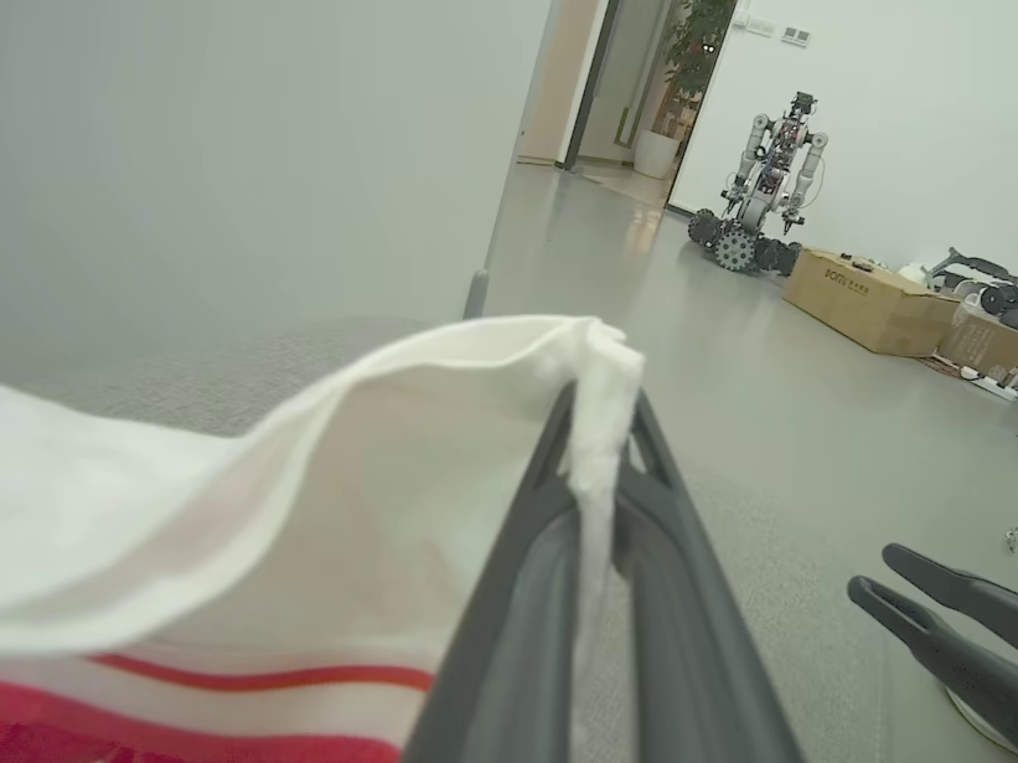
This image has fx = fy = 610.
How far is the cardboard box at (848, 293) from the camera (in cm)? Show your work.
Real size ≈ 62.0 cm
Edges: (797, 268), (940, 340)
Size in the image = √((940 - 797)² + (340 - 268)²) = 160 px
Depth = focal length × real size / size in the image = 610 × 62.0 / 160 = 236.4 cm
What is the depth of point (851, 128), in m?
2.989
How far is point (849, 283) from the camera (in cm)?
237.6
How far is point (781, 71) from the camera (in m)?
3.080
